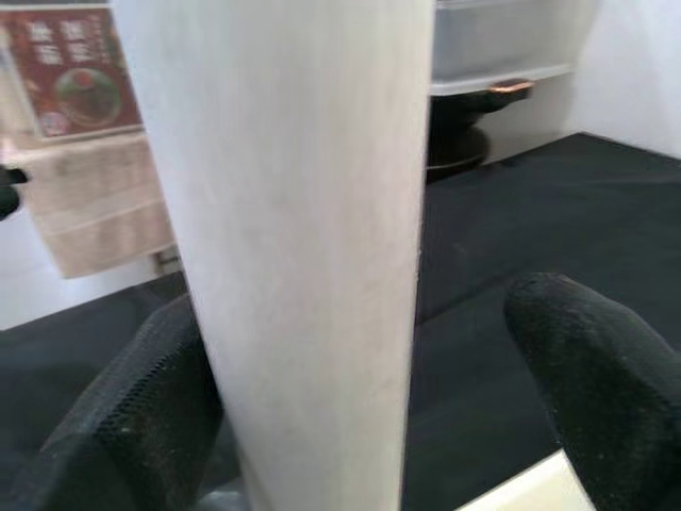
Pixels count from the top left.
please estimate depth for the point seen at x=299, y=235
Report lengths in cm. A rough figure will do. Answer in a sentence. I'd estimate 5 centimeters.
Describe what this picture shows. A pale, smooth column-like object fills the middle of the view between two dark, textured gripper fingers, with a black surface behind it and a red sign with a picture of a bowl at the upper left.
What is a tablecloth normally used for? It is normally used to cover and protect a table.
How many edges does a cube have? A cube has twelve edges.
